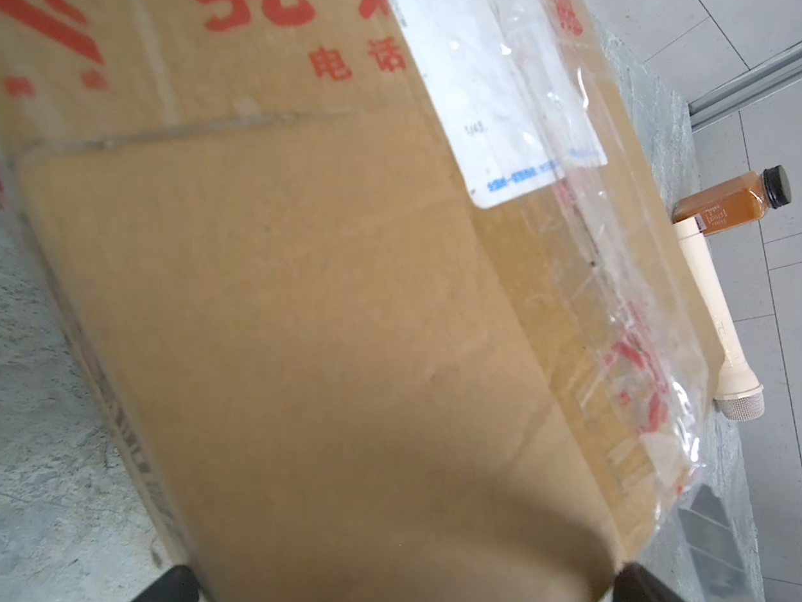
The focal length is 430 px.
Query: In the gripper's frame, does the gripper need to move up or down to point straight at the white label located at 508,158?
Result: up
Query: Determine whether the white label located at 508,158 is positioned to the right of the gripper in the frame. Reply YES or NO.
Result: YES
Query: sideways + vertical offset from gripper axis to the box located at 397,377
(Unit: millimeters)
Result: left 1 millimeter / up 44 millimeters
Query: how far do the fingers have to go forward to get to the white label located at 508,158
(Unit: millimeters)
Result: approx. 56 millimeters
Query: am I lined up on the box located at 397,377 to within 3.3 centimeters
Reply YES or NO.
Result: NO
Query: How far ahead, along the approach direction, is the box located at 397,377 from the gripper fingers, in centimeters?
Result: approx. 1.0 centimeters
